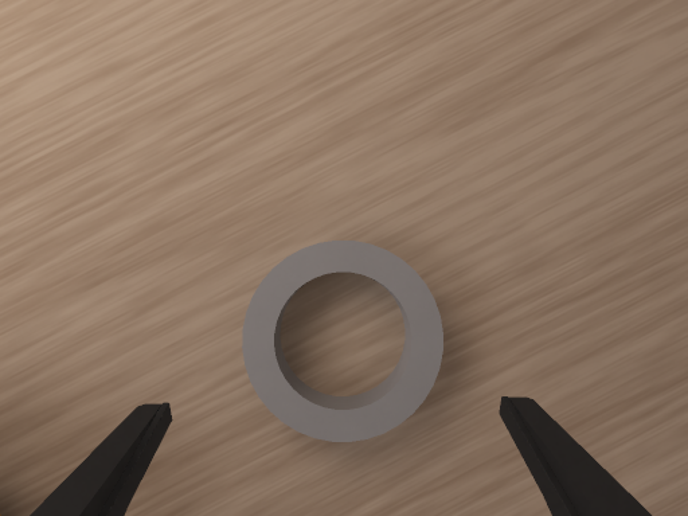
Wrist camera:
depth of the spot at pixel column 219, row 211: 25.9 cm
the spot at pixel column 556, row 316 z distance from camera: 26.0 cm
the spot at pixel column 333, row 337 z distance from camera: 25.8 cm
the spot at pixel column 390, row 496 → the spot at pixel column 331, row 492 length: 3.6 cm
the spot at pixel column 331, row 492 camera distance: 25.7 cm
